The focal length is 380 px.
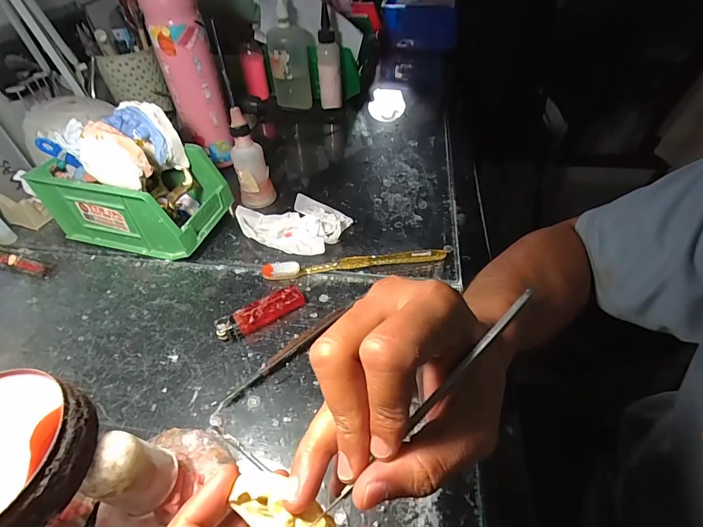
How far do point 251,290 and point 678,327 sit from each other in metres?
0.381

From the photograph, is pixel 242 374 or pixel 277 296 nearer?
pixel 242 374

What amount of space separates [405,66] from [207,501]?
0.968 meters

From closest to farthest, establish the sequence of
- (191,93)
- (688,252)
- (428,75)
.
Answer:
(688,252)
(191,93)
(428,75)

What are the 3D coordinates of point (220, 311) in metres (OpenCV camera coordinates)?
(-0.125, 0.046, 0.362)

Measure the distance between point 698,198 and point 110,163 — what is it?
48.8 cm

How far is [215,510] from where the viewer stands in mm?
161

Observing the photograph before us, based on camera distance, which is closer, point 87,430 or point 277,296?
point 87,430

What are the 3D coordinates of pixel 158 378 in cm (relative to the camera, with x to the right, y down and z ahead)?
(-16.2, 9.6, 31.6)

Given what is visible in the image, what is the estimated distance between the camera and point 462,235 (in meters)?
0.429

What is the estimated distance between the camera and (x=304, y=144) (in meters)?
0.696

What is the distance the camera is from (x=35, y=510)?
134mm

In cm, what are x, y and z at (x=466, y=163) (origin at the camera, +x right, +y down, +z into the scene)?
(38.4, -33.2, 126.3)

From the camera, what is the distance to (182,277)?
1.297 ft

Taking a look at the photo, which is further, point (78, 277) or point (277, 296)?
point (78, 277)

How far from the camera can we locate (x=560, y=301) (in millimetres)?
305

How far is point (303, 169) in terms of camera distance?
76.7 cm

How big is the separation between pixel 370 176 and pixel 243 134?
0.576ft

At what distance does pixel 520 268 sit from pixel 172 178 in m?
0.388

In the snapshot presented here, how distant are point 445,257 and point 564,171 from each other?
4.776 feet

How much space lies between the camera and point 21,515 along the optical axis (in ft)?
0.431

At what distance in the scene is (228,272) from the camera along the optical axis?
15.76 inches

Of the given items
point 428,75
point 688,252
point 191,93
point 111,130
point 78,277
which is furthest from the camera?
point 428,75
